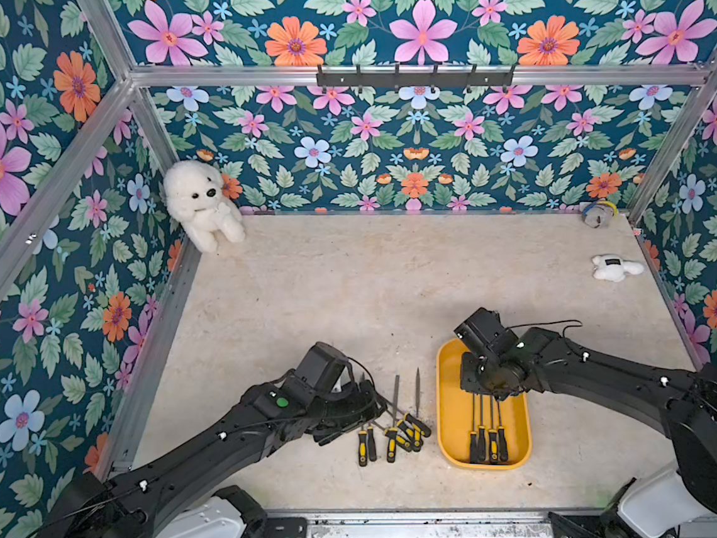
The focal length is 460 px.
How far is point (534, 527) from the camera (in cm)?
76.9
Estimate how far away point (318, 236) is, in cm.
118.7
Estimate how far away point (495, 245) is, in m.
1.18
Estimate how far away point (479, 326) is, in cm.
70.2
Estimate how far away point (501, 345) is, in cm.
69.5
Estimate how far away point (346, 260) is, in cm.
113.5
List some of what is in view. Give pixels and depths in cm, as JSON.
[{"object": "white plush bear", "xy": [205, 215], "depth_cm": 108.8}]
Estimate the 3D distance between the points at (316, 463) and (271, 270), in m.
0.47
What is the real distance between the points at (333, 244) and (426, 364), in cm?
39.8
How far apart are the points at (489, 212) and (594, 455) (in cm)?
64.9
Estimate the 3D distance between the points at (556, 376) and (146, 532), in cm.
48.1
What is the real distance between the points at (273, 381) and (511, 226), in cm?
78.8
